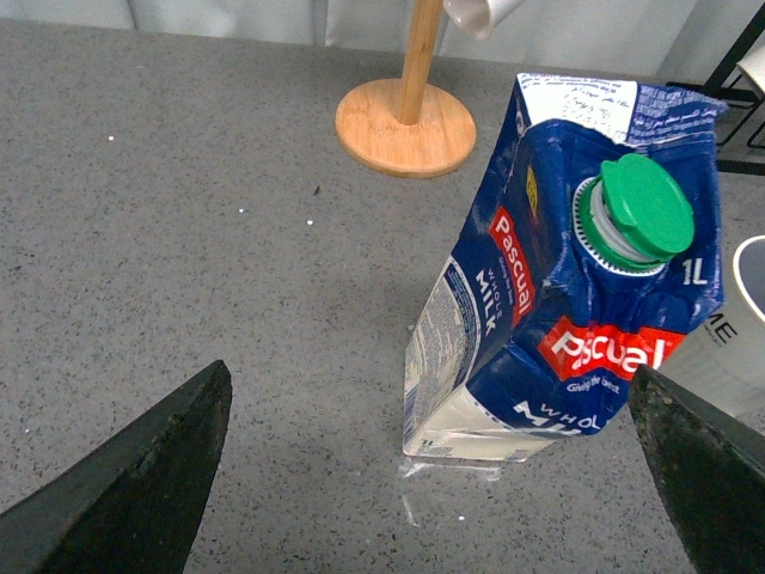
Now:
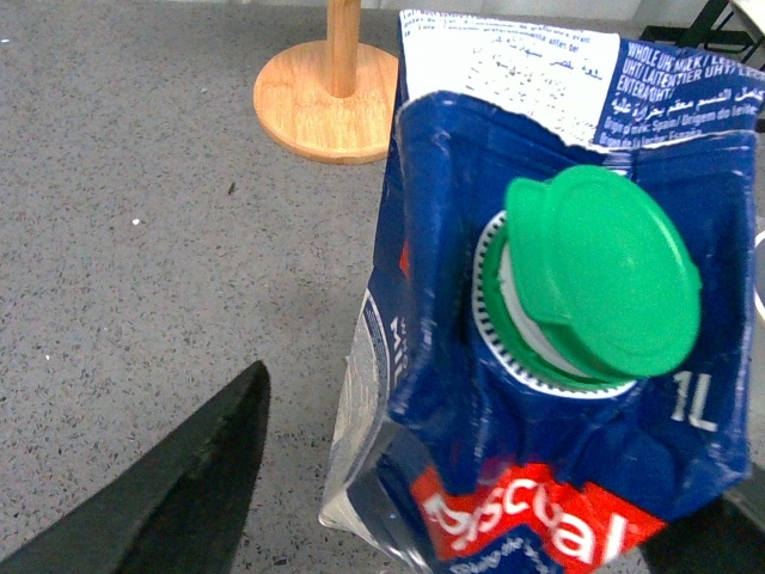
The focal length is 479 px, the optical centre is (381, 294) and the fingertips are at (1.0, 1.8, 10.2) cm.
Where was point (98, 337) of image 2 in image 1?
[213, 295]
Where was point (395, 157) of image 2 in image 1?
[498, 159]
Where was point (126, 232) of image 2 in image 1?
[233, 218]
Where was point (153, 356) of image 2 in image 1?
[255, 313]
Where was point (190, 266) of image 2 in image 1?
[284, 247]
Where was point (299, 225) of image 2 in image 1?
[371, 222]
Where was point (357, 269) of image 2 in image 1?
[418, 260]
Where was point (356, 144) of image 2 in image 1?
[419, 162]
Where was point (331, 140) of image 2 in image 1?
[399, 158]
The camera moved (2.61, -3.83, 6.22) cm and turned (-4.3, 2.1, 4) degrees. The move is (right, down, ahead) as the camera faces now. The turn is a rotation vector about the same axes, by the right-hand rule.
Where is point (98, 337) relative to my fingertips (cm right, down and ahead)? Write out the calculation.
Match in image 1: (213, 295)
Lens distortion: small
Without the rotation = (213, 295) rotated by (4.3, -2.1, -4) degrees = (192, 271)
Disparity in x = 192 - 98 = 94 px
Pixels from centre = 192 - 381 = -189 px
Depth = (focal length * move right - pixels from centre * move ahead) / disparity = (479 * 2.61 - (-189) * 6.22) / 94 = (1250.19 - (-1175.58)) / 94 = 2425.77 / 94 = 25.8 cm
Right of the camera ≈ -15.4 cm
Down from the camera ≈ 2.4 cm
Offset = (right, down, depth) - fingertips = (-15.4, 2.4, 25.8) - (1.0, 1.8, 10.2) = (-16.4, 0.6, 15.6) cm
Between the fingers? no
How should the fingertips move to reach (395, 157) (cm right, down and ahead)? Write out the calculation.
Match in image 1: (498, 159)
Lens distortion: small
Without the rotation = (498, 159) rotated by (4.3, -2.1, -4) degrees = (471, 113)
Disparity in x = 471 - 395 = 76 px
Pixels from centre = 471 - 381 = 90 px
Depth = (focal length * move right - pixels from centre * move ahead) / disparity = (479 * 2.61 - 90 * 6.22) / 76 = (1250.19 - 559.8) / 76 = 690.39 / 76 = 9.1 cm
Right of the camera = (x - centre x) * depth / focal length = (395 - 381) * 9.1 / 479 = 0.3 cm
Down from the camera = (y - centre y) * depth / focal length = (157 - 294) * 9.1 / 479 = -2.6 cm
Offset = (right, down, depth) - fingertips = (0.3, -2.6, 9.1) - (1.0, 1.8, 10.2) = (-0.7, -4.4, -1.1) cm
Between the fingers? no
